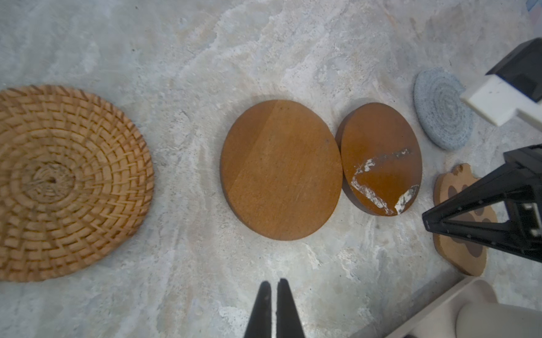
the surface at (398, 30) distance from viewpoint (centimeters) ... 26.5
the surface at (131, 126) z-depth (centimeters) ... 14.0
depth at the surface at (193, 318) (centimeters) ... 14.0
front-most of the surface at (449, 263), the surface at (101, 187) ... surface at (101, 187)
the surface at (426, 248) distance from viewpoint (centimeters) ... 22.8
distance from camera to the surface at (65, 297) (centimeters) ... 12.0
